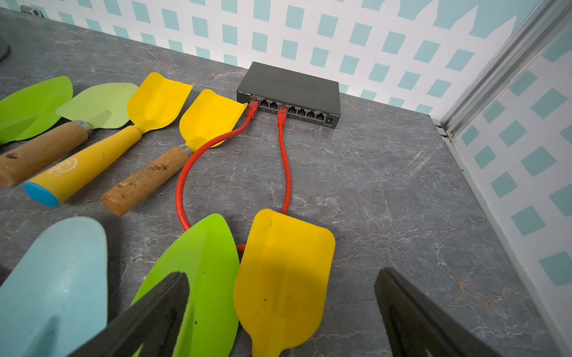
my fingertips and the yellow blade at <287, 247>, less than 0.04 metres apart?
No.

How far would my fingertips travel in a straight line to get to the green blade at <204, 262>? Roughly is fine.
Around 0.09 metres to the green blade at <204, 262>.

